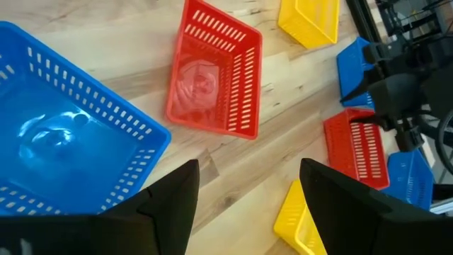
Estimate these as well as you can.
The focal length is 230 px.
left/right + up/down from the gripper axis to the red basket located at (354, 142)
23.2 centimeters to the right, 11.7 centimeters down
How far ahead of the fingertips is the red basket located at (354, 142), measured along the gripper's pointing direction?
31.0 centimeters
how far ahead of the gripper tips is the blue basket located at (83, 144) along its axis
11.3 centimeters
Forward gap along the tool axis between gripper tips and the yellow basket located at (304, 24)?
34.0 centimeters
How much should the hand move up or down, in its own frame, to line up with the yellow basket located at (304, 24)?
9.2 centimeters up
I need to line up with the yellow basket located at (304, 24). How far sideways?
12.1 centimeters to the right
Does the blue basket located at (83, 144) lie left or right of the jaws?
left
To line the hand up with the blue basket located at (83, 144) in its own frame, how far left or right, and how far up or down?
15.6 centimeters to the left, 3.7 centimeters down
